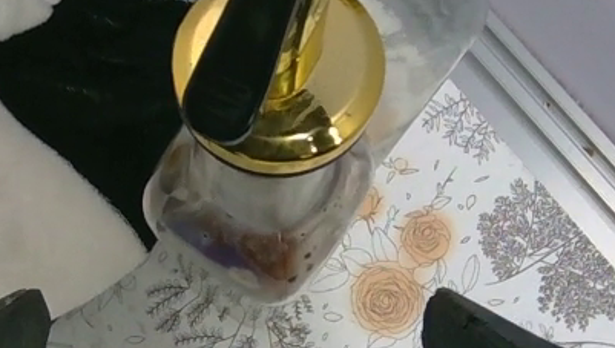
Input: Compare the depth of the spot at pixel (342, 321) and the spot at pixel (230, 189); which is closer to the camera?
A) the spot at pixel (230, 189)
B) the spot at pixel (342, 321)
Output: A
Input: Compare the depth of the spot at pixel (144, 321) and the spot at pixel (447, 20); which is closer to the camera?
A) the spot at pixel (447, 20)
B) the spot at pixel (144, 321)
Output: A
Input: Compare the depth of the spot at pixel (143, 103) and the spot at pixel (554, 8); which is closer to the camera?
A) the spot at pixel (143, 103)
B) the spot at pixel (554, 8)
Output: A
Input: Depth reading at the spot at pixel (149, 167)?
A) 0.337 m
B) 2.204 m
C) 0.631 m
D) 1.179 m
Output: A
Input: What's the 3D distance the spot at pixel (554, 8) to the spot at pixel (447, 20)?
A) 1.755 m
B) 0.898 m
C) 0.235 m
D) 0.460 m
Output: C
